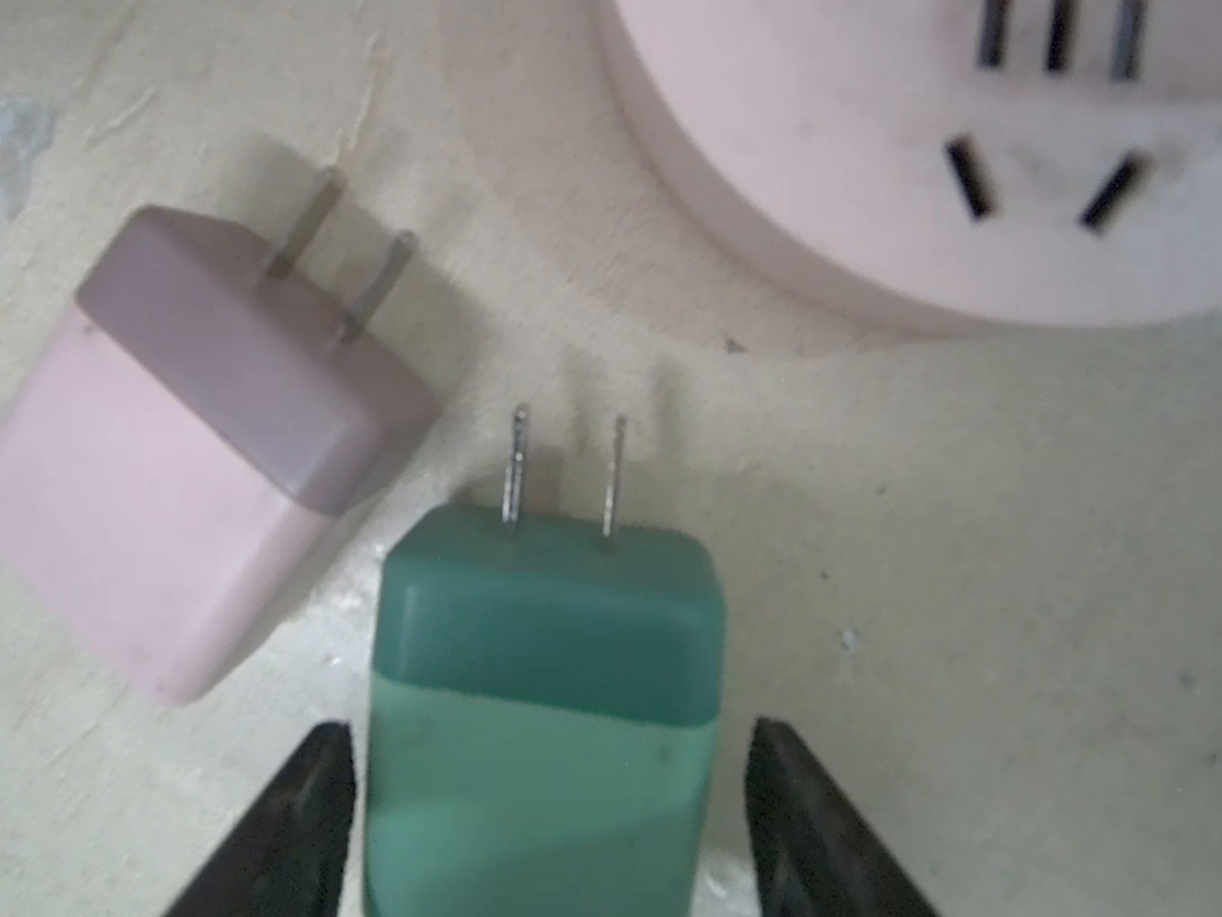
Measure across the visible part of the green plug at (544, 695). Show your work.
Actual size ~ 4.0 cm
Edges: (370, 671), (717, 720)
Apparent size = sqrt((717 - 370)**2 + (720 - 671)**2) = 350 px
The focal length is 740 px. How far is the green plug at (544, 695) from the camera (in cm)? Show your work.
Depth = focal length * actual size / apparent size = 740 * 4.0 / 350 = 8.5 cm
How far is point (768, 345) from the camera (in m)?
0.10
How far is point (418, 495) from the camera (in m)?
0.11
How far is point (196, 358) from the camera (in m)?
0.09
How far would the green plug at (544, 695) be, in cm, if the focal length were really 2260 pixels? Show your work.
Depth = focal length * actual size / apparent size = 2260 * 4.0 / 350 = 25.8 cm
